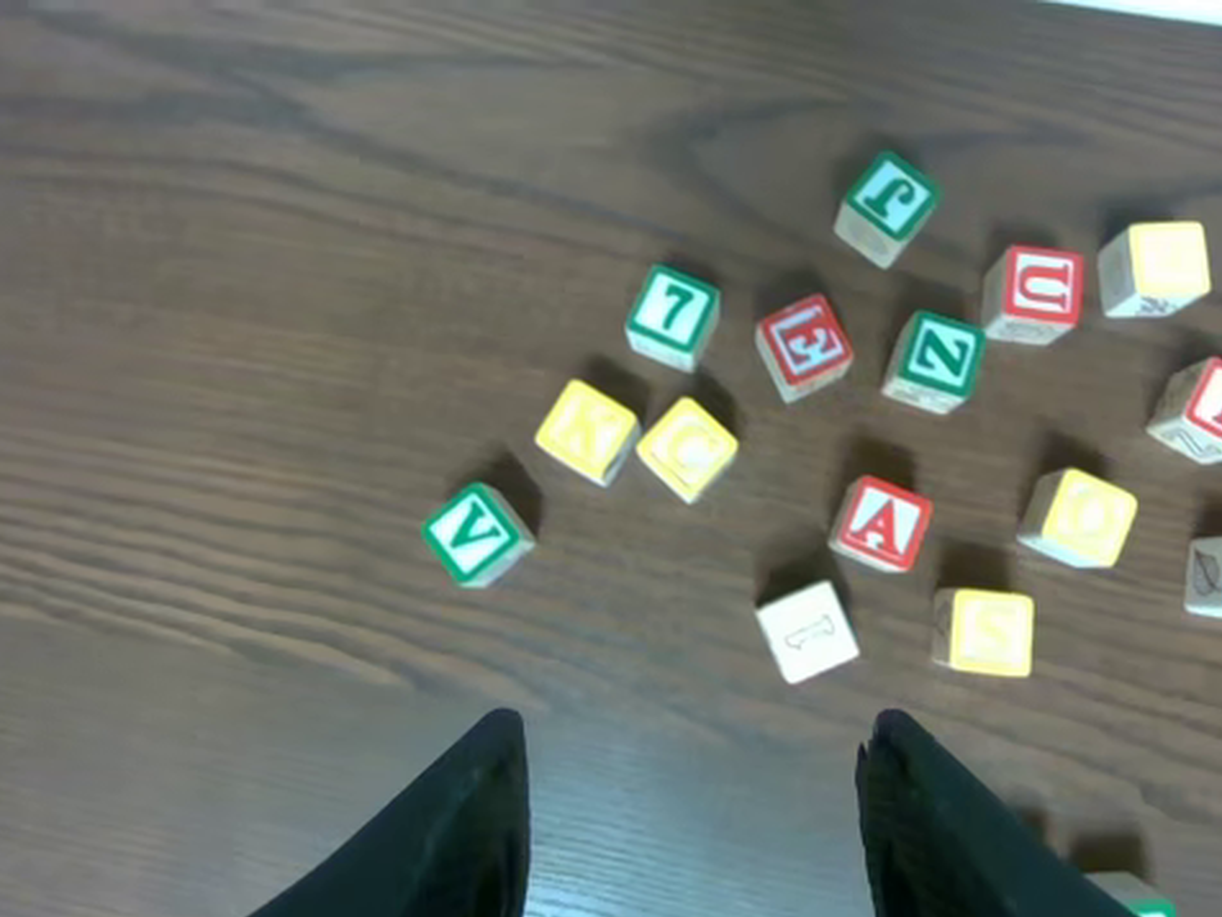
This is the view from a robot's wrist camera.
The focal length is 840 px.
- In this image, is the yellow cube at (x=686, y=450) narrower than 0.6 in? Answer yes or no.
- no
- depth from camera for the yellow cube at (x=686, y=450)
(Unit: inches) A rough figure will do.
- 13 in
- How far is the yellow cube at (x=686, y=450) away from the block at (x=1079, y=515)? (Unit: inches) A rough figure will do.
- 6 in
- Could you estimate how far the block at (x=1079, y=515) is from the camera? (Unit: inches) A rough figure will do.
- 13 in
